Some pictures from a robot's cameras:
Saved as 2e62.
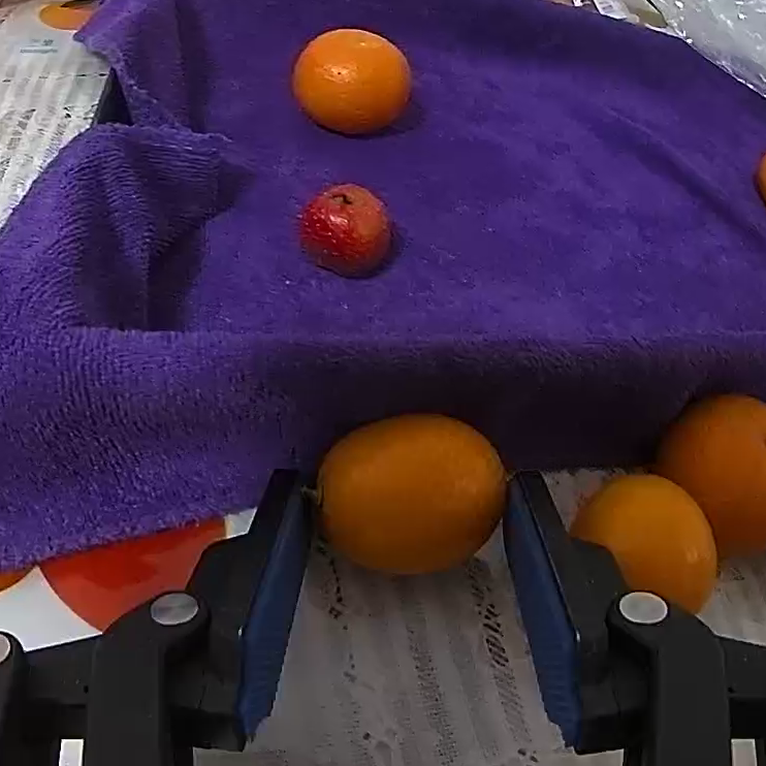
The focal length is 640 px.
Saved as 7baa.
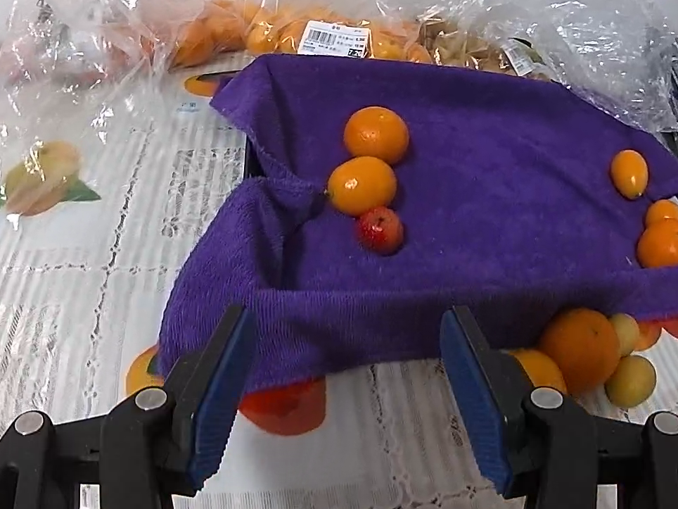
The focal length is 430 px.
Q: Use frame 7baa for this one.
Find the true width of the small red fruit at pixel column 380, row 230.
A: Something like 2.2 cm.
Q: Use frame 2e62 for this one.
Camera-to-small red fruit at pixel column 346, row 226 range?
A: About 15.6 cm from the camera.
